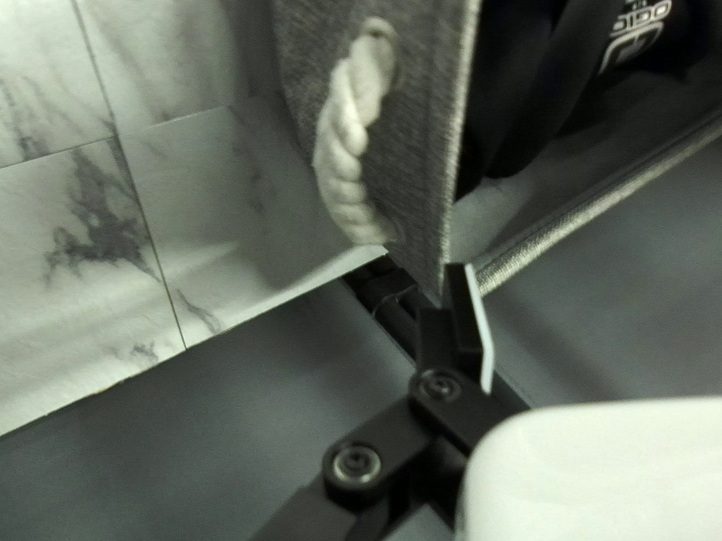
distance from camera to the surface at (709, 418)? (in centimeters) 7.4 cm from the camera.
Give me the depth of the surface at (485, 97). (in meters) 0.216 m or so.
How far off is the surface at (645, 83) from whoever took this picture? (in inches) 14.9 in from the camera.
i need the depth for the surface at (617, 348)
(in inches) 16.1 in or so.
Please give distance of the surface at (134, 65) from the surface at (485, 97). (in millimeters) approx 138 mm
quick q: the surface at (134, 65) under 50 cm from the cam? Yes
